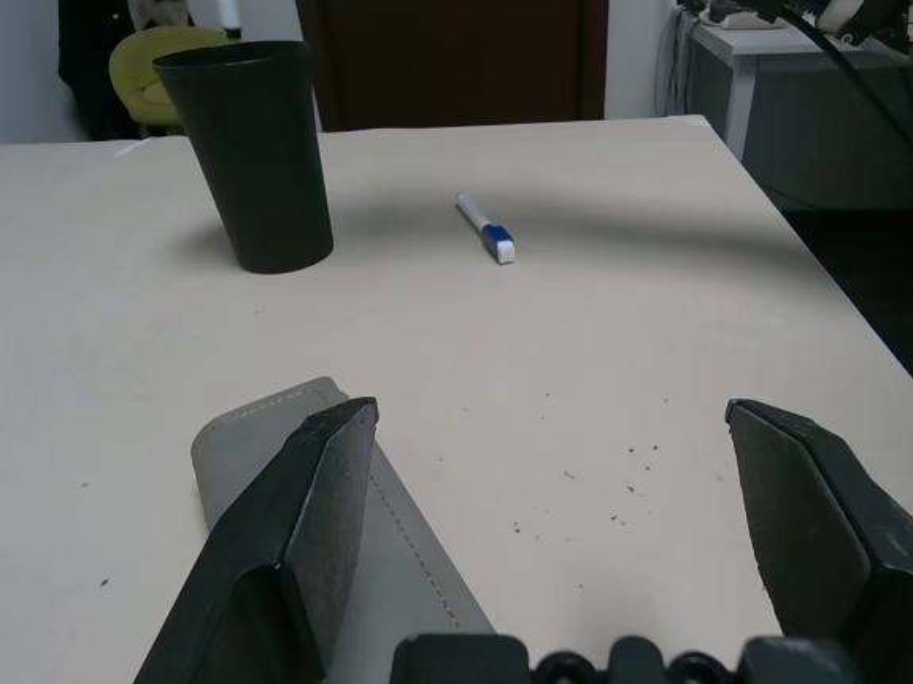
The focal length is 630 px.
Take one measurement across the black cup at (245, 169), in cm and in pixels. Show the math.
Real size ≈ 15.0 cm
Opposite edges: (230, 44), (258, 272)
Size in the image = √((258 − 230)² + (272 − 44)²) = 230 px
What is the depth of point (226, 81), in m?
0.34
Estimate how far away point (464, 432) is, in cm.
26.1
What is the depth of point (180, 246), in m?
0.46
